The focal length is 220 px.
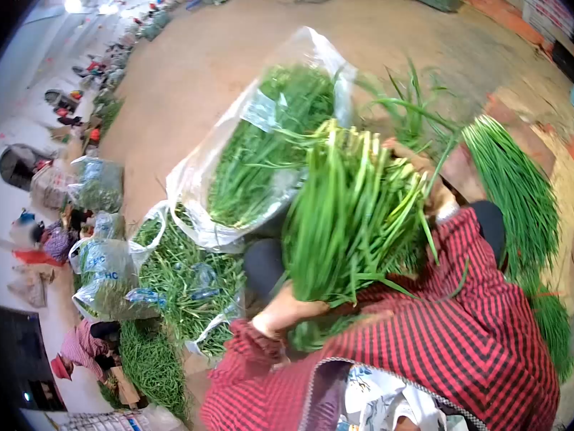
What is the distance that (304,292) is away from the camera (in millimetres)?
328

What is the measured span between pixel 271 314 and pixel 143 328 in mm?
1556

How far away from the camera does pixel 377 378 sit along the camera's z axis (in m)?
0.171

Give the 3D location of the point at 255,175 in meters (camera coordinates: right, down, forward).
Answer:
(-0.084, -0.108, 0.581)

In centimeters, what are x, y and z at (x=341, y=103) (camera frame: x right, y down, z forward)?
(12.1, -25.6, 44.2)

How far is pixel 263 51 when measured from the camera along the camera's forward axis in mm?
1509

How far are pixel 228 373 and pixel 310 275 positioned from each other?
8.75 inches

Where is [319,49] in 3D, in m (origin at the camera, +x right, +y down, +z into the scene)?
(0.068, -0.385, 0.400)

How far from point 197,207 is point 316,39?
1.880ft

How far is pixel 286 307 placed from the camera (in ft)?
1.079

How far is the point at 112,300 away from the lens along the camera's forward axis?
0.874 meters

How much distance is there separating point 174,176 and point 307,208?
448mm

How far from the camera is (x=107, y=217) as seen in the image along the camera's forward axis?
1.473 metres

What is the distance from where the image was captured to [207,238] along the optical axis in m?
0.623

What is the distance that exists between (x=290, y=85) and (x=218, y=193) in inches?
14.74

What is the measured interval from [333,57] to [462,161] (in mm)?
428

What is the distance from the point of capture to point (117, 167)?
1.896m

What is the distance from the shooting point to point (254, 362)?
0.977 feet
